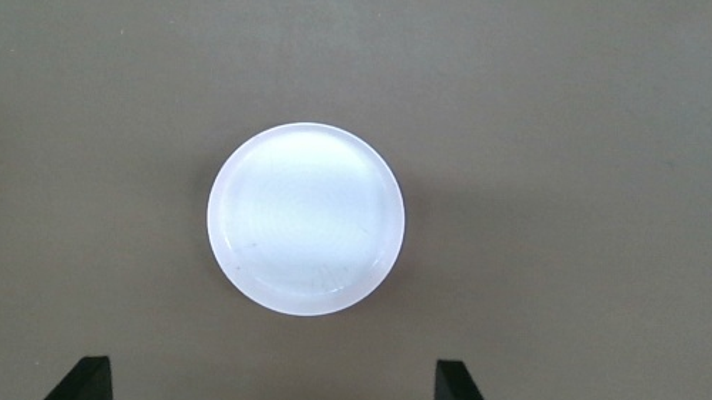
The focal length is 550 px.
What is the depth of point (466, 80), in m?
0.51
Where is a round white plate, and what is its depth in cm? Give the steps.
Pixel: (306, 202)
Edges: (208, 219), (403, 219)
Size in pixels = 403 − 208 = 195 px
Physical size ≈ 18.4 cm
Distance from the camera = focal length × physical size ÷ size in pixels = 550 × 18.4 ÷ 195 = 51.9 cm
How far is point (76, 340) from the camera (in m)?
0.56
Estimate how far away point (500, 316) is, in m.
0.54
